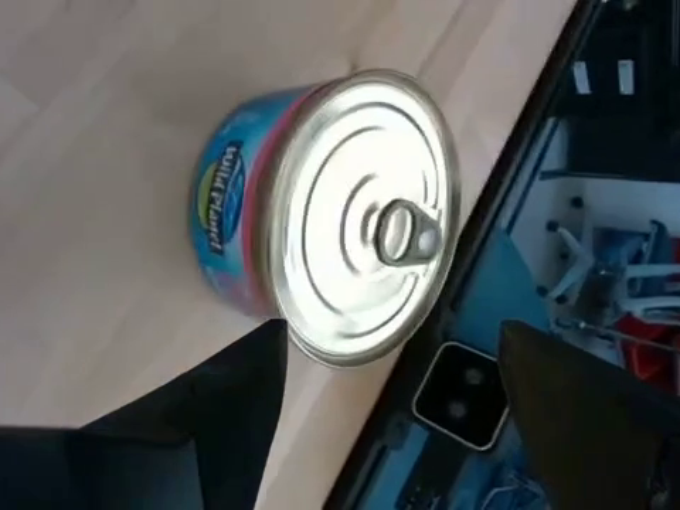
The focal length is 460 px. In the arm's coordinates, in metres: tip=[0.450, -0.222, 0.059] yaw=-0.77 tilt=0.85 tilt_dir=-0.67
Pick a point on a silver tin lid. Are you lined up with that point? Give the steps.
Silver tin lid: pixel (364, 203)
Going straight down, the gripper lands at: (324, 319)
Error right in the picture ~ 0.017 m
Error up in the picture ~ 0.029 m
Picture right, in the arm's axes = (cos(yaw), sin(yaw)) = (cos(-0.77), sin(-0.77)) = (0.718, -0.696)
Picture up, in the arm's axes = (-sin(yaw), cos(yaw)) = (0.696, 0.718)
Move = error right * picture right + error up * picture up = 0.017 * (0.718, -0.696) + 0.029 * (0.696, 0.718) = (0.032, 0.009) m
New position = tip + move = (0.450, -0.222) + (0.032, 0.009) = (0.482, -0.213) m
Length of the move = sqrt(0.032**2 + 0.009**2) = 0.033 m
Lined up (within 0.02 m)? 0.033 >= 0.02, so no
